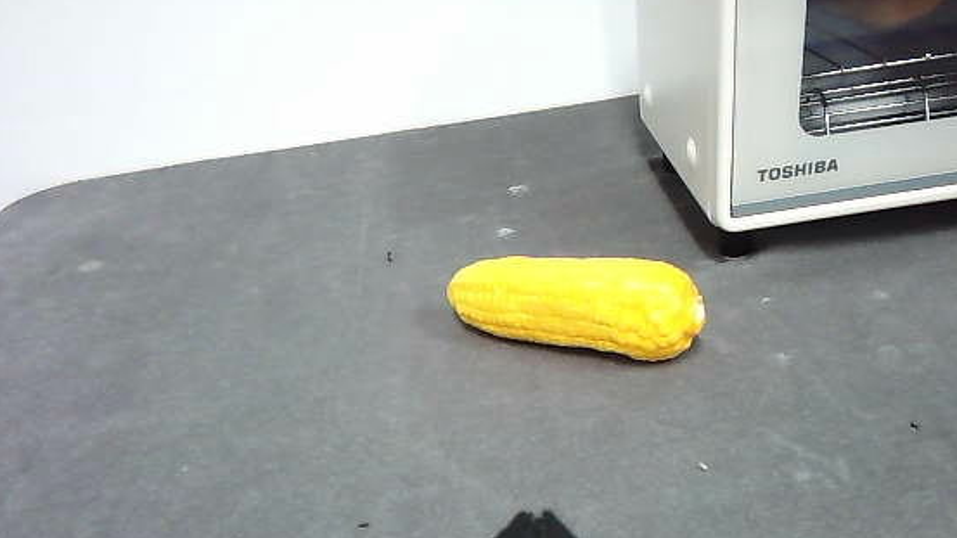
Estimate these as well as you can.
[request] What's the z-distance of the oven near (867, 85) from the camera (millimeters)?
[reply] Roughly 374 millimeters from the viewpoint.
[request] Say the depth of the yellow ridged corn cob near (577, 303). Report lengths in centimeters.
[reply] Its depth is about 35.6 centimeters.
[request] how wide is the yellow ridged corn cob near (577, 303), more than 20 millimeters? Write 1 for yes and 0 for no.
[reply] 1
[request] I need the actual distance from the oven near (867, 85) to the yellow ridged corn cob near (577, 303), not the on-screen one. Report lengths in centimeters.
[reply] Approximately 17.5 centimeters.
